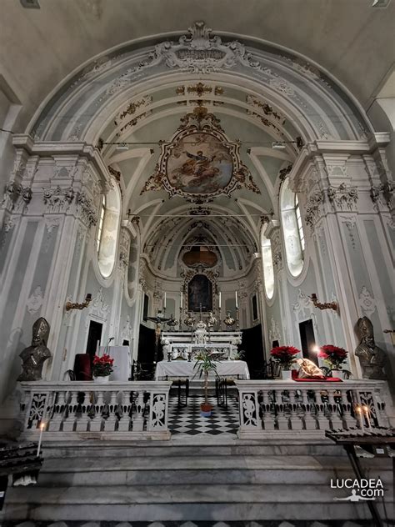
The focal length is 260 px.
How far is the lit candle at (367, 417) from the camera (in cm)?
339.8
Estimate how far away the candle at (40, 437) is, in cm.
249.9
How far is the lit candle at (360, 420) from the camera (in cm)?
312.7
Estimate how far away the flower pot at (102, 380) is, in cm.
522.3
